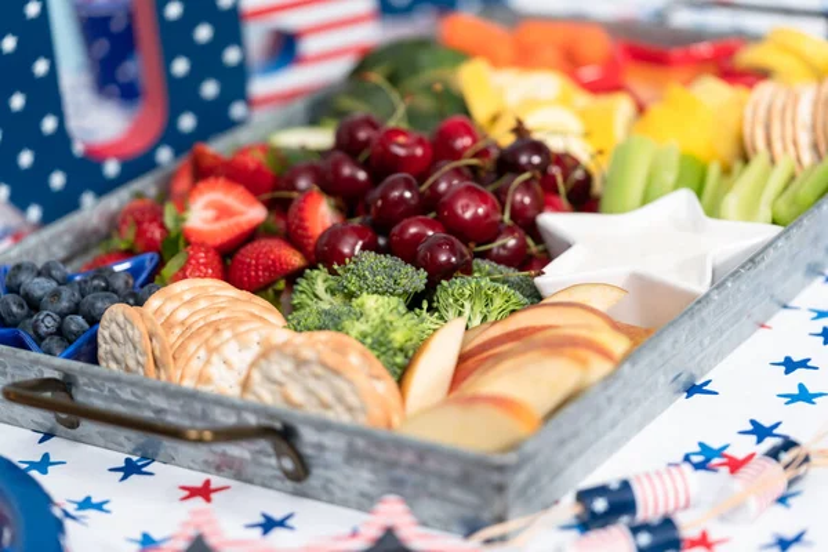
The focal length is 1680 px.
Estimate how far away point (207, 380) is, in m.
0.658
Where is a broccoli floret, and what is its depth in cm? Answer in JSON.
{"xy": [476, 300], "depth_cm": 71.3}
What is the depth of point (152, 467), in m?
0.663
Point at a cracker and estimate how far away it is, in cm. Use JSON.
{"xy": [313, 384], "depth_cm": 62.7}
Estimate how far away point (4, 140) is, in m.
0.862
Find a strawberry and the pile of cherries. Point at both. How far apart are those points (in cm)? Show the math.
Strawberry: pixel (222, 214), depth ≈ 80.8 cm
Pile of cherries: pixel (439, 193), depth ≈ 78.6 cm
Offset in the image plane ≈ 10.4 cm
Depth offset = 80.8 - 78.6 = 2.2 cm
Distance = √(offset in the image plane² + depth offset²) = √(10.4² + 2.2²) = 10.6 cm
